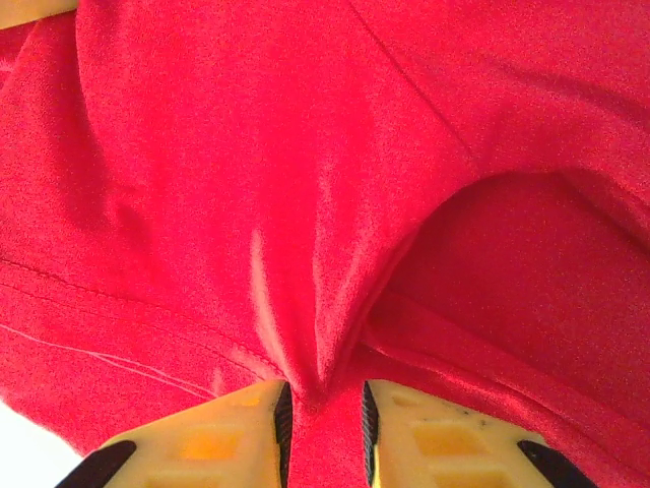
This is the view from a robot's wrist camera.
The end effector reaches the red cloth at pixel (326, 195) with its fingertips after moving 0.000 metres left, 0.041 metres up and 0.027 metres forward.
